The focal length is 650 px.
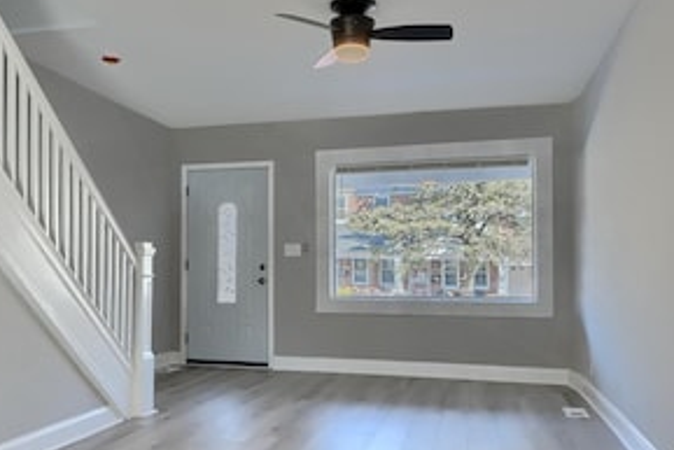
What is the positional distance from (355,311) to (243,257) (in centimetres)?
128

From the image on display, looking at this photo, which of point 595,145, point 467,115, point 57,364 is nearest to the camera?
point 57,364

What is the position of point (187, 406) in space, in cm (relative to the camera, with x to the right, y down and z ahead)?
(-111, 134, 460)

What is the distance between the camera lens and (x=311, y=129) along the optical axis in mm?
6567

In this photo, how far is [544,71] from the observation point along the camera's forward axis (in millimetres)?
5157

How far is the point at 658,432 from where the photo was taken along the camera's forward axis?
324 centimetres

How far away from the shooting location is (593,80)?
5262 mm

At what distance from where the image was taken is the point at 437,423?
4.33 m

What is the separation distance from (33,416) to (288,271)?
11.6ft

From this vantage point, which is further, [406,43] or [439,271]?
[439,271]

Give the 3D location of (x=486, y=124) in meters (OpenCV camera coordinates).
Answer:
(1.34, -0.91, 6.29)

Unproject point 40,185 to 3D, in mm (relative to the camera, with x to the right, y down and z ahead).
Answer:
(-1591, -210, 3331)

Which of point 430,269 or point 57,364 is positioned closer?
point 57,364

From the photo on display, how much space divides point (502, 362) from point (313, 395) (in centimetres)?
193

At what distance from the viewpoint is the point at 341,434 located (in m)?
3.97

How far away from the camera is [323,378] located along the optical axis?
6019mm

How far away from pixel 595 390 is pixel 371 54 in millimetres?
2949

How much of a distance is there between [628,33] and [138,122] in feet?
13.4

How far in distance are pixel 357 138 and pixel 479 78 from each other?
1515 millimetres

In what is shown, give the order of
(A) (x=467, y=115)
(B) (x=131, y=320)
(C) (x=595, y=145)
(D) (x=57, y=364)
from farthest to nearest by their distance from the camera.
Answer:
1. (A) (x=467, y=115)
2. (C) (x=595, y=145)
3. (B) (x=131, y=320)
4. (D) (x=57, y=364)

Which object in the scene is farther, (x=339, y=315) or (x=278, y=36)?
(x=339, y=315)

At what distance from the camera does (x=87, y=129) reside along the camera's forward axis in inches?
207

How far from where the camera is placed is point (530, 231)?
621 centimetres
